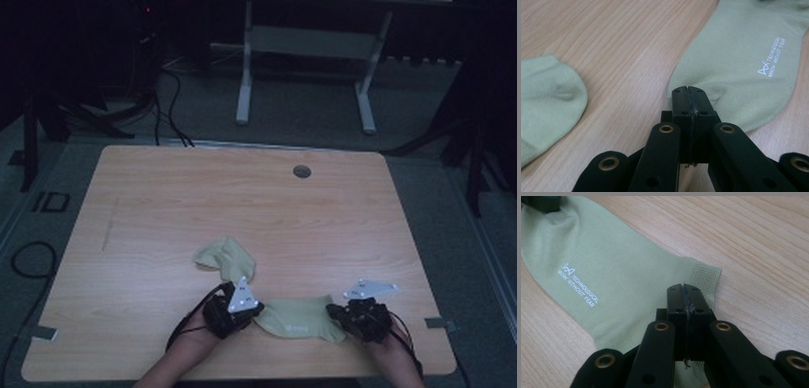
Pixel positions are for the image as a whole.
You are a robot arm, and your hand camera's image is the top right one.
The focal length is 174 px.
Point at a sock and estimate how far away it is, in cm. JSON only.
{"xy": [741, 60], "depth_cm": 12.9}
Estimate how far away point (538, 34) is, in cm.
15.7
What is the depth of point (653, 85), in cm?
12.5
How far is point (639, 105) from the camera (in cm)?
11.8
